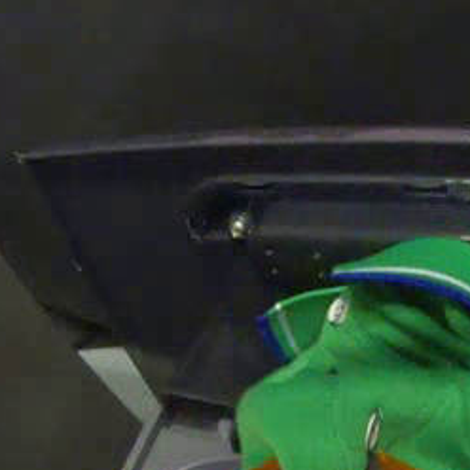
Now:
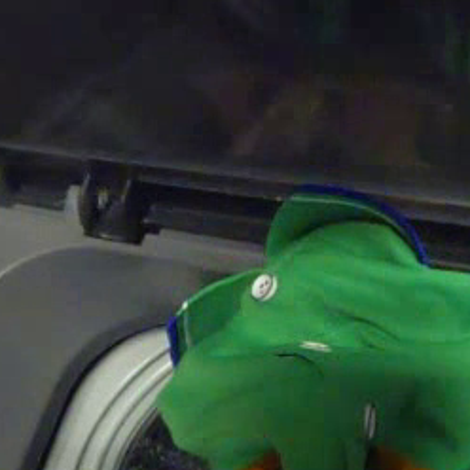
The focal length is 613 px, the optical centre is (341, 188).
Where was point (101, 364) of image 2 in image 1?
out of view
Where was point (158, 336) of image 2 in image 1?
out of view
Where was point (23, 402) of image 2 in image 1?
out of view
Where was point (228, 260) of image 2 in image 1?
out of view
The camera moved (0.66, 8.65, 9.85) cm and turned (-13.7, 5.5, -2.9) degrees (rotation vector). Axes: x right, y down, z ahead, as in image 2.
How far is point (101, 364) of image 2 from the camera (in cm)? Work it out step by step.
Same point in image 1: out of view, so can't triangulate
Estimated depth ~ 30.0 cm
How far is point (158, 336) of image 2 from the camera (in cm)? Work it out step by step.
Same point in image 1: out of view, so can't triangulate
Estimated depth ~ 30.7 cm
